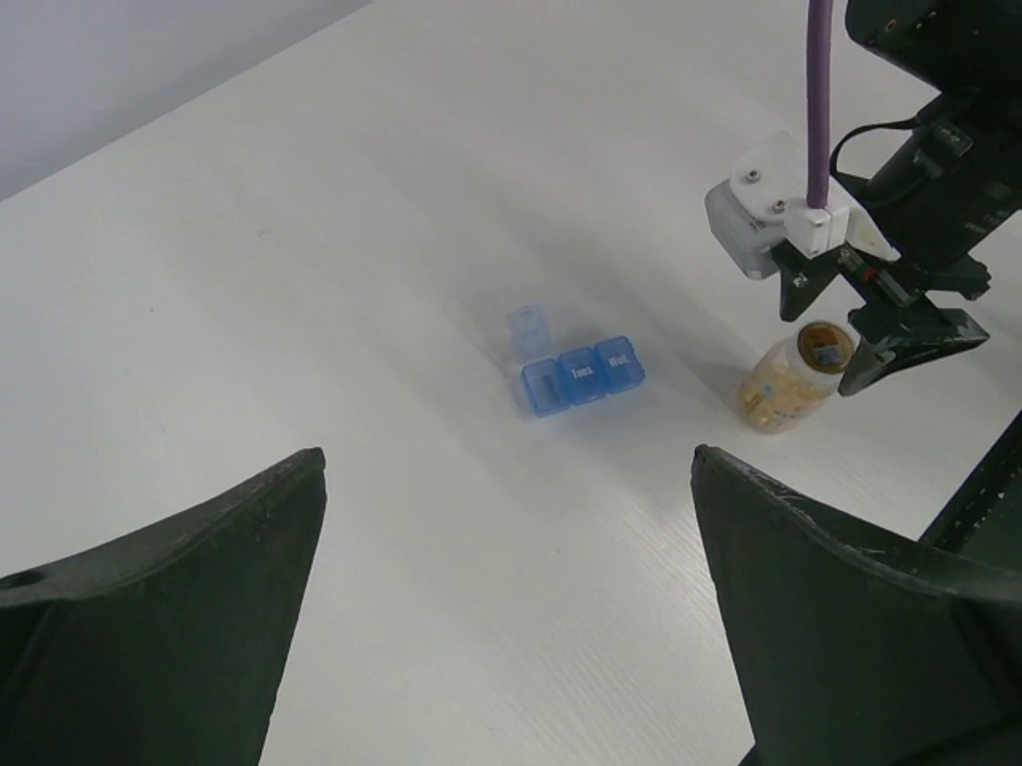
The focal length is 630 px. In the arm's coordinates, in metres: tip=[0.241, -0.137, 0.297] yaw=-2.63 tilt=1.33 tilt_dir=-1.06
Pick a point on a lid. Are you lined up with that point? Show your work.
Lid: at (824, 343)
Where the gripper would land if lowered vertically: (512, 604)
Error right in the picture: about 0.196 m
Error up in the picture: about 0.143 m
Picture right, in the arm's axes = (cos(yaw), sin(yaw)) = (cos(-2.63), sin(-2.63)) = (-0.872, -0.490)
Picture up, in the arm's axes = (-sin(yaw), cos(yaw)) = (0.490, -0.872)
Move = error right * picture right + error up * picture up = 0.196 * (-0.872, -0.490) + 0.143 * (0.490, -0.872) = (-0.101, -0.221) m
Target = tip + move = (0.241, -0.137) + (-0.101, -0.221) = (0.140, -0.358) m
Length of the move = sqrt((-0.101)^2 + (-0.221)^2) = 0.243 m
Lined up (within 0.02 m)? 0.243 >= 0.02, so no
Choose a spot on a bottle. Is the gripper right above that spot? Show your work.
Bottle: at (800, 371)
Where the gripper would land if lowered vertically: (512, 604)
Error right in the picture: about 0.182 m
Error up in the picture: about 0.130 m
Picture right, in the arm's axes = (cos(yaw), sin(yaw)) = (cos(-2.63), sin(-2.63)) = (-0.872, -0.490)
Picture up, in the arm's axes = (-sin(yaw), cos(yaw)) = (0.490, -0.872)
Move = error right * picture right + error up * picture up = 0.182 * (-0.872, -0.490) + 0.130 * (0.490, -0.872) = (-0.095, -0.203) m
Target = tip + move = (0.241, -0.137) + (-0.095, -0.203) = (0.146, -0.340) m
Length of the move = sqrt((-0.095)^2 + (-0.203)^2) = 0.224 m
Lined up (within 0.02 m)? 0.224 >= 0.02, so no
